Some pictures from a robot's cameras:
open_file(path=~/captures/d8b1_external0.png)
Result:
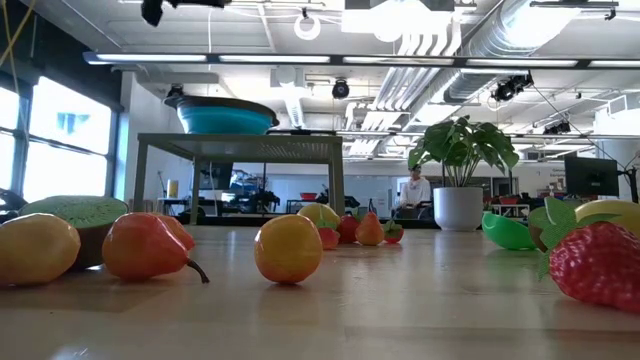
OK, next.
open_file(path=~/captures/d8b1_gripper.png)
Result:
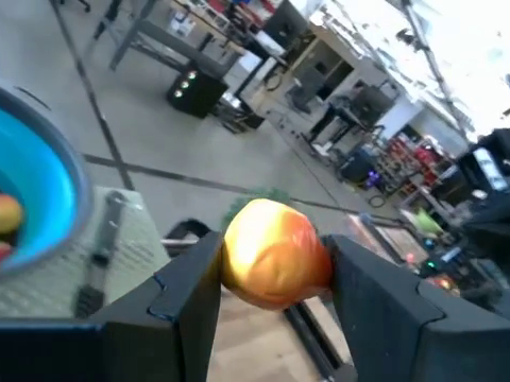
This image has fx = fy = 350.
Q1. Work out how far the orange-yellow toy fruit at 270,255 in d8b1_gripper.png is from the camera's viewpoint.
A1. 3.3 inches

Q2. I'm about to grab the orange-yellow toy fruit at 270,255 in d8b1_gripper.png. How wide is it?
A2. 1.2 inches

